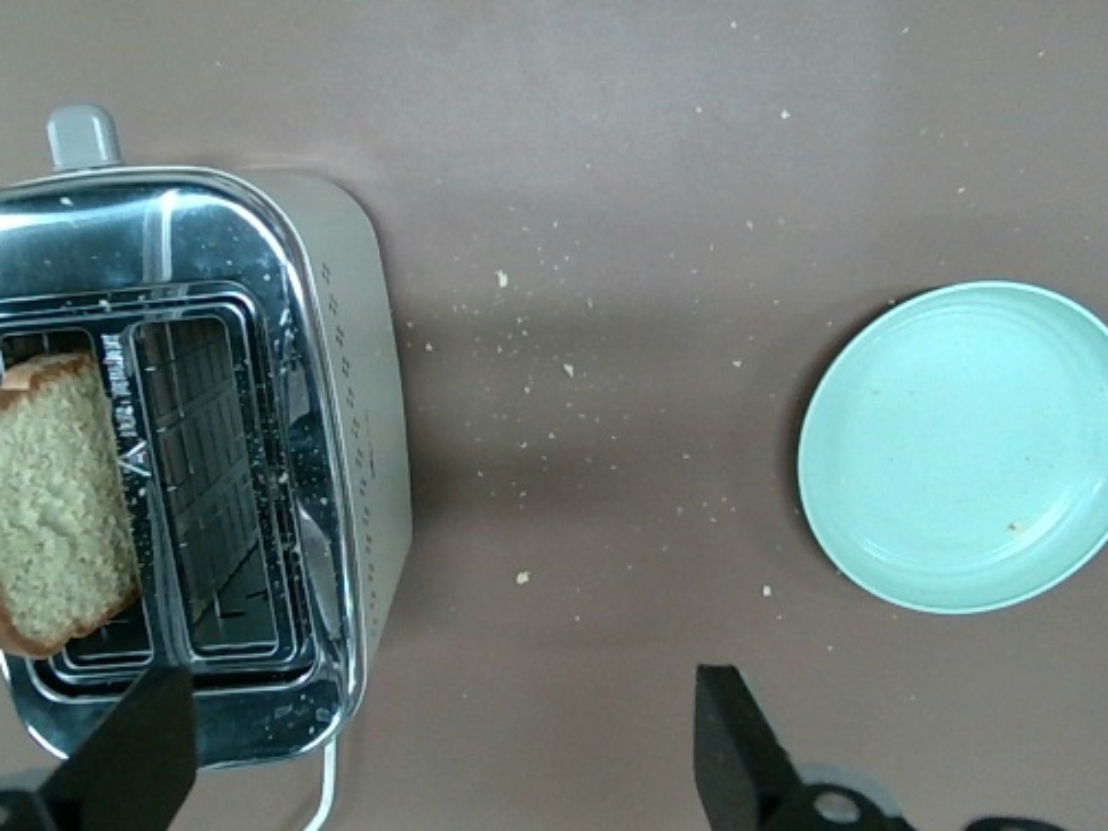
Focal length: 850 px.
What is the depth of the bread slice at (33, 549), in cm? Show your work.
True size ≈ 10.3 cm
Opposite edges: (4, 378), (52, 653)
Size in pixels = √((52 - 4)² + (653 - 378)²) = 279 px
Depth = focal length · true size / size in pixels = 850 · 10.3 / 279 = 31.4 cm
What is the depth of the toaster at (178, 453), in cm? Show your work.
True size ≈ 24.1 cm
Opposite edges: (133, 167), (228, 763)
Size in pixels = √((228 - 133)² + (763 - 167)²) = 604 px
Depth = focal length · true size / size in pixels = 850 · 24.1 / 604 = 33.9 cm
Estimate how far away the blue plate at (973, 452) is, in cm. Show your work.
True size ≈ 20.1 cm
Opposite edges: (846, 574), (1101, 320)
Size in pixels = √((1101 - 846)² + (574 - 320)²) = 360 px
Depth = focal length · true size / size in pixels = 850 · 20.1 / 360 = 47.5 cm
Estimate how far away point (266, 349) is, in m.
0.314
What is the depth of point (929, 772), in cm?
55.3
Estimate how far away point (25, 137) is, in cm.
48.0
